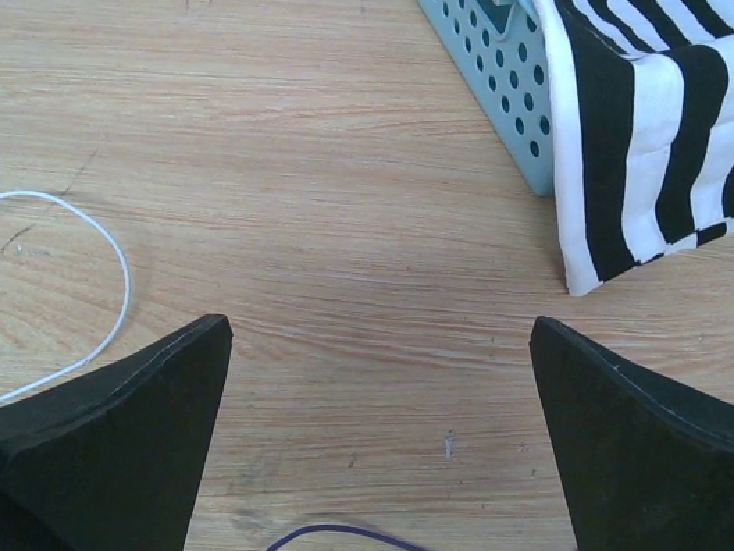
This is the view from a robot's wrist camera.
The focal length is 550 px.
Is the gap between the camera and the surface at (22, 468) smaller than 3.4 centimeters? No
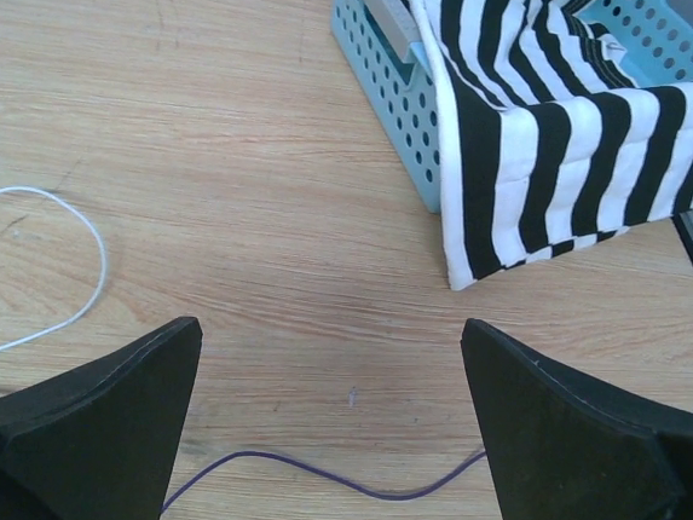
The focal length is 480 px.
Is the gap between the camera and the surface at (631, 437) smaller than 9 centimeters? Yes
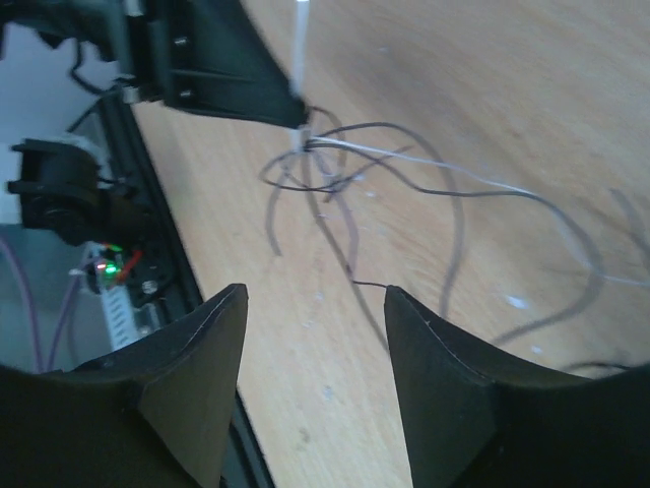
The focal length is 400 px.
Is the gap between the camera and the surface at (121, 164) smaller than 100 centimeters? Yes
